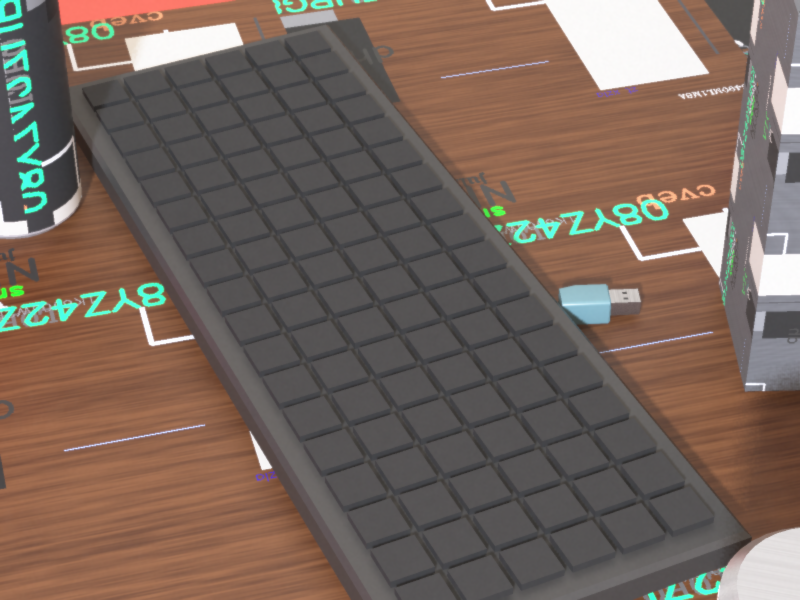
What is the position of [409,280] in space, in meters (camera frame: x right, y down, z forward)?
(0.004, -0.007, 0.786)

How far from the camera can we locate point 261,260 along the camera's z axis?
2.612ft

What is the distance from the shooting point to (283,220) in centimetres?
81.6

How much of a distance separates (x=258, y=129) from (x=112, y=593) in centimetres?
25.1

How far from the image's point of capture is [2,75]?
78.1 cm

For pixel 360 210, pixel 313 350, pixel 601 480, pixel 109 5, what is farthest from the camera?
pixel 109 5

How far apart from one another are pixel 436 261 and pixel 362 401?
8.6cm

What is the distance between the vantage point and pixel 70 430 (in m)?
0.746

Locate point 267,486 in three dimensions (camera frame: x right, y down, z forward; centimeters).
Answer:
(-4.7, 6.6, 72.4)

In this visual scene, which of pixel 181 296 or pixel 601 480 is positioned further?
pixel 181 296

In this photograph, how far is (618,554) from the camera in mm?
679

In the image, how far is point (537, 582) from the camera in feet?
2.190

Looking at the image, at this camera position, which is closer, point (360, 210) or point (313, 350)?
point (313, 350)

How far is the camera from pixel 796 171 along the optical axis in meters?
0.698

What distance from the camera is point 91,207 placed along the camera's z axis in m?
0.851

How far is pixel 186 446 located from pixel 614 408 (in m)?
0.154

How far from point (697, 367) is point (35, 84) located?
0.276m
